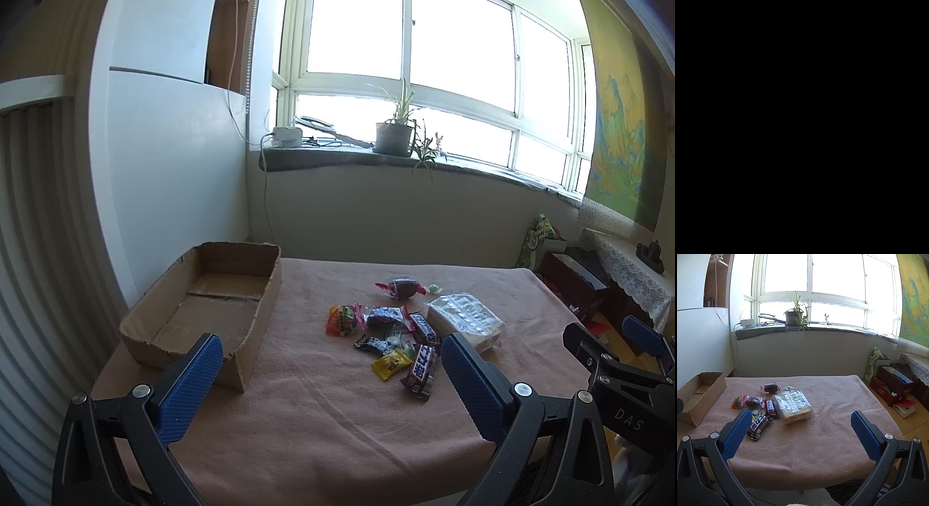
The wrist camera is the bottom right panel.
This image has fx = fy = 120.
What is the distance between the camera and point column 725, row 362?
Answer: Depth: 0.743 metres.
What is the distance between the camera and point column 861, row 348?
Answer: Depth: 0.906 metres.
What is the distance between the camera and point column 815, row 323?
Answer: Depth: 1.414 metres.
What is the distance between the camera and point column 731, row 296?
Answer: Depth: 0.638 metres.
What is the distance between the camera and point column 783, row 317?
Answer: Depth: 1.360 metres.
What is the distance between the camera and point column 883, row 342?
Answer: Depth: 0.883 metres.
